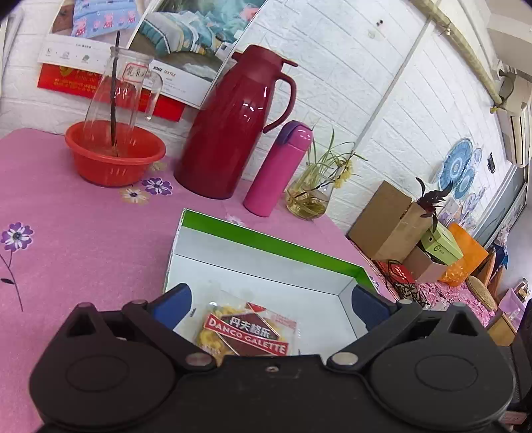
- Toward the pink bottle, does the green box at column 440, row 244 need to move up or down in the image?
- Up.
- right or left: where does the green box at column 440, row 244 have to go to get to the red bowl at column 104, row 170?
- Left.
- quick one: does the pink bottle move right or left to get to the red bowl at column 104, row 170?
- Left.
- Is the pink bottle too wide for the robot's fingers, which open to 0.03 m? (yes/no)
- Yes.
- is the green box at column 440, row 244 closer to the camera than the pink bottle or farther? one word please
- Farther.
